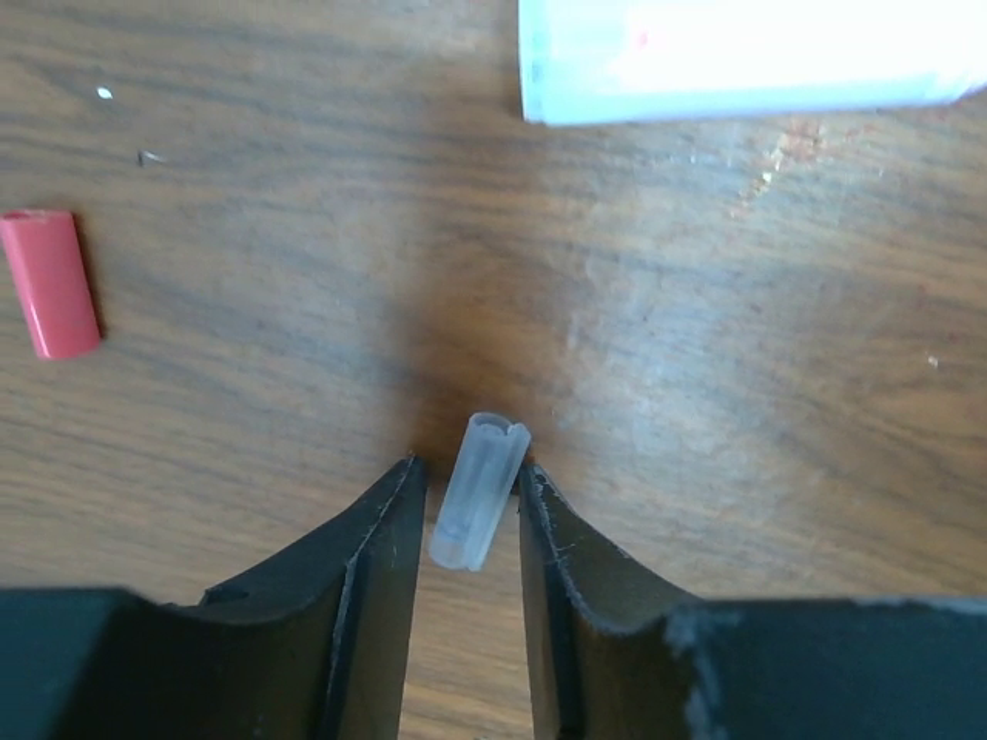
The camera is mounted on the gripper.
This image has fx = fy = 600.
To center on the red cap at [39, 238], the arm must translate left.
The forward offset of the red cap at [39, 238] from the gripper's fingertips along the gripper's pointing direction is 2.0 cm.
